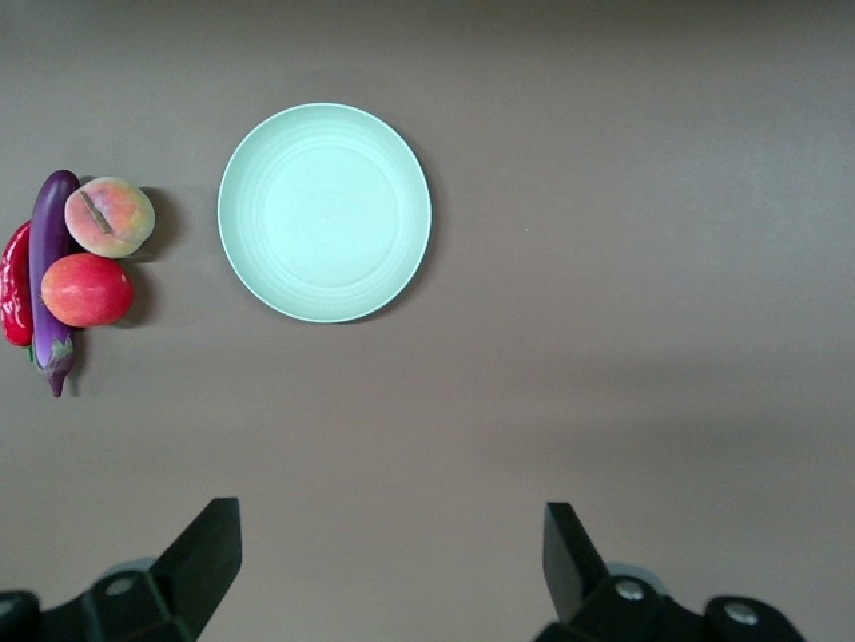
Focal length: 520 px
Q: True or false: the red fruit at <87, 290> is not larger than the mint green plate at <325, 213> in real life?
a: true b: false
A: a
Q: A tally swapped the sizes of the two items. Which item, the red fruit at <87, 290> or the mint green plate at <325, 213>, did it record as the large one?
a: the red fruit b: the mint green plate
A: a
Q: Would cropping away the right half of the photo leave the eggplant at <48, 233> in it?
a: yes b: no
A: a
